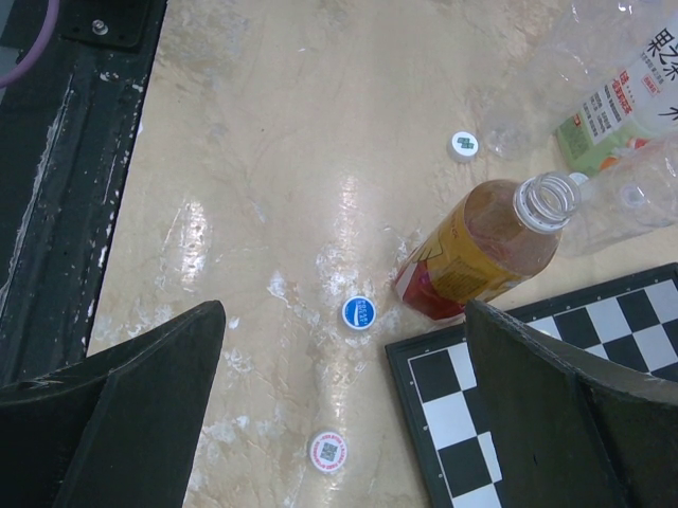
Operator: Picture this frame reflected across its vertical center line. On which side of the blue cap seen at (358, 312), left or right, does the white cap seen at (462, 145) land?
Robot: left
Operator: When the bottle seen at (498, 238) and the blue cap seen at (358, 312) are slid together sideways, which edge of the bottle seen at (498, 238) makes contact, right or left?
Robot: left
Operator: Would the camera flash's light be stronger by the time it reached the blue cap seen at (358, 312) than at the bottle seen at (498, 238)?
Robot: no
Operator: Suppose a person claims the bottle seen at (498, 238) is farther from the lens than the blue cap seen at (358, 312). Is that person wrong or right?
Robot: wrong
